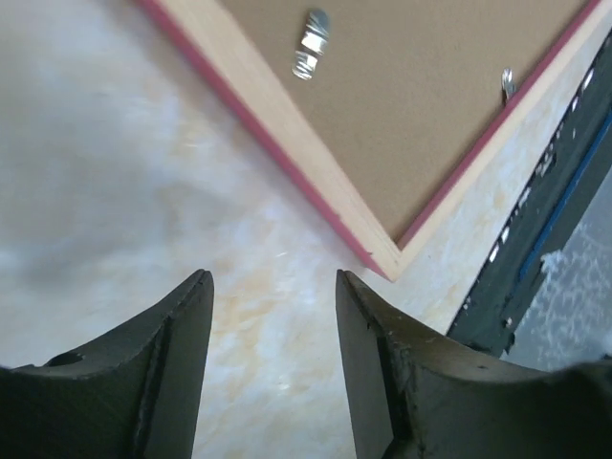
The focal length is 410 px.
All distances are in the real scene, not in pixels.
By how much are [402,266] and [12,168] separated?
18.5 centimetres

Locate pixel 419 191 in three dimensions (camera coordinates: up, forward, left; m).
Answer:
(0.020, 0.228, -0.061)

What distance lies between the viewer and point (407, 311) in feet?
0.964

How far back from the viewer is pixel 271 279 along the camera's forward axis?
202 millimetres

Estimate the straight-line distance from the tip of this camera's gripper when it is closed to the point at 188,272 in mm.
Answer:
45

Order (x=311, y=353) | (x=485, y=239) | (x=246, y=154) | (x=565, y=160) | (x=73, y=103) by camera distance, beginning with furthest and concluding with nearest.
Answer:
1. (x=565, y=160)
2. (x=485, y=239)
3. (x=311, y=353)
4. (x=246, y=154)
5. (x=73, y=103)

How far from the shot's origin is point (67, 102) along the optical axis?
0.399ft

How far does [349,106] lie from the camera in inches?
7.04

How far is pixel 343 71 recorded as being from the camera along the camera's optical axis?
171mm

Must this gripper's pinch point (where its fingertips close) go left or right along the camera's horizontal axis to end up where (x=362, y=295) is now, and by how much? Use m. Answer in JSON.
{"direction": "right", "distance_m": 0.028}

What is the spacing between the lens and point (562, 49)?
0.818 ft

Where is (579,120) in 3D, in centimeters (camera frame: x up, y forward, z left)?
(8.4, 33.5, -21.1)

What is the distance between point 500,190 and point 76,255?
27.7 centimetres

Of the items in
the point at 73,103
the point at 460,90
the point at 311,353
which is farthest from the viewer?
the point at 311,353

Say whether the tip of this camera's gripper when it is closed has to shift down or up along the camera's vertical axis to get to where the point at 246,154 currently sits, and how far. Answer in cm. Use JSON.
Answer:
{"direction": "up", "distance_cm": 5.0}

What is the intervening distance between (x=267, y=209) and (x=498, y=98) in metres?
0.152

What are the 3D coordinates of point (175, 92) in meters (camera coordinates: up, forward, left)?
(0.048, 0.141, 0.046)

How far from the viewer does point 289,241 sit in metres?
0.200

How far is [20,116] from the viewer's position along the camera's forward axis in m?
0.115

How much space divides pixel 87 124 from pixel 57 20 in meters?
0.030

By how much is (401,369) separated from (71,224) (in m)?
0.117

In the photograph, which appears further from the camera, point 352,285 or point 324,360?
point 324,360

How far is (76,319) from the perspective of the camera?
0.149 meters

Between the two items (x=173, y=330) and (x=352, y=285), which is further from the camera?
(x=352, y=285)

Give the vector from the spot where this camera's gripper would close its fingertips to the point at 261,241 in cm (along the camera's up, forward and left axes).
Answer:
(1.4, 4.1, 0.9)

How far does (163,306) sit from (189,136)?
7.0cm

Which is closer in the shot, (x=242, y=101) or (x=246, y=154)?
(x=242, y=101)
